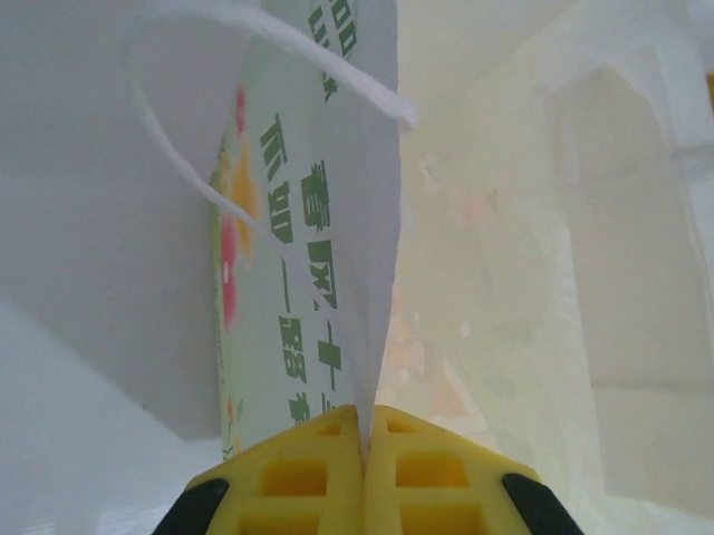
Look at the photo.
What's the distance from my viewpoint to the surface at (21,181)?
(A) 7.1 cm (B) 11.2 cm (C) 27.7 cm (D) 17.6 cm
C
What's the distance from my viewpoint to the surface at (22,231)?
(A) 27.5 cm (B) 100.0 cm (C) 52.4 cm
A
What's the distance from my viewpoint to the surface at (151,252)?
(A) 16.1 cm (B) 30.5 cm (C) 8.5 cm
B
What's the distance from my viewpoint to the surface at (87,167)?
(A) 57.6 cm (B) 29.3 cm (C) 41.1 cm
B
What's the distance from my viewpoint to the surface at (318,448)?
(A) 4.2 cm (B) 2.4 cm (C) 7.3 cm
C
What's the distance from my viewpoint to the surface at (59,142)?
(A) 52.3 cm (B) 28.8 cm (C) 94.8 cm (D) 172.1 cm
B
